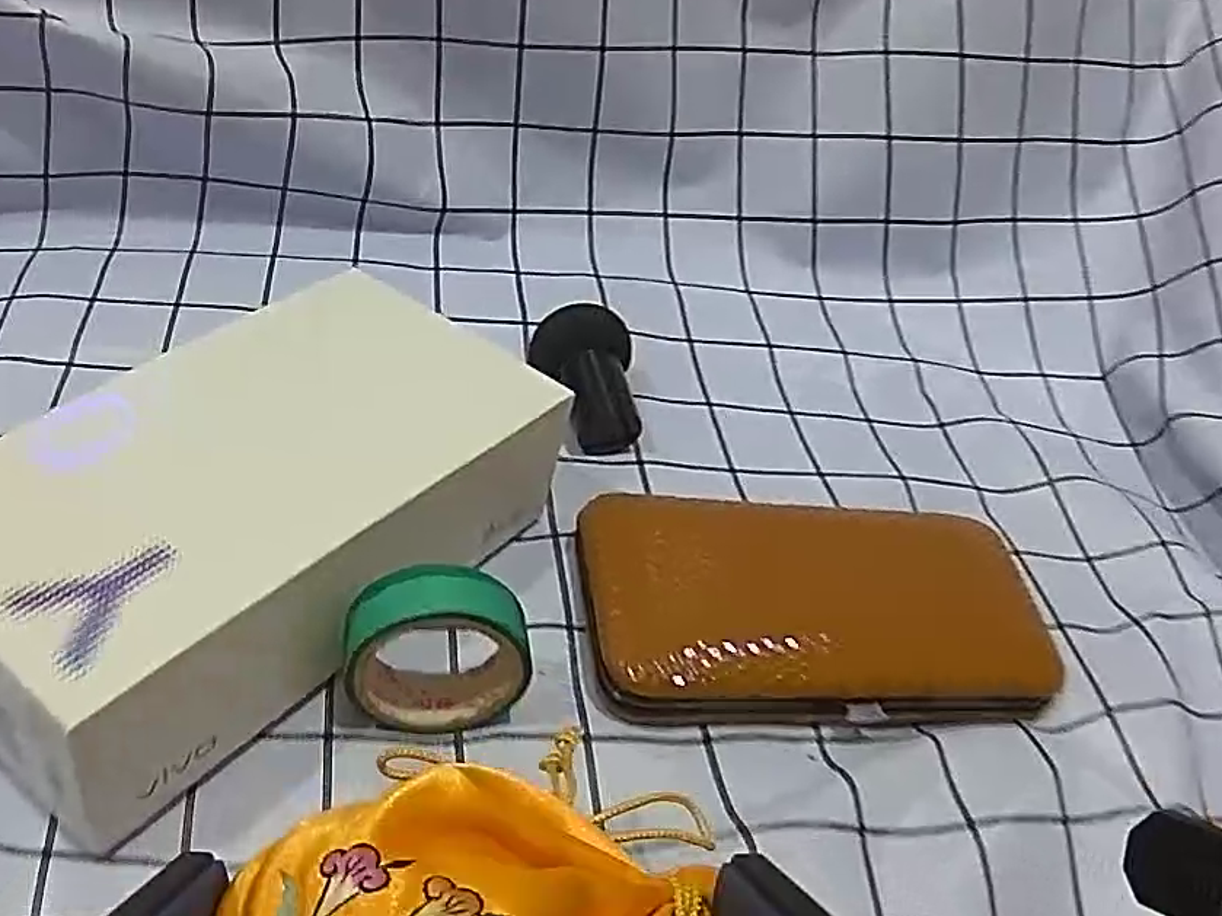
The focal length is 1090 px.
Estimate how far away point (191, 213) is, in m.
0.434
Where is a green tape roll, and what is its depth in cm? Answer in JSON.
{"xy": [399, 602], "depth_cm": 25.9}
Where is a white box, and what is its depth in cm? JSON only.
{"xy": [124, 583], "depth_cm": 23.6}
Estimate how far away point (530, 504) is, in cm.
33.7
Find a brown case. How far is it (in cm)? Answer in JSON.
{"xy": [724, 609], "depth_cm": 30.4}
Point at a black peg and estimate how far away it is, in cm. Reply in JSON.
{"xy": [578, 345], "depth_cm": 37.6}
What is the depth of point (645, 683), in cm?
28.6
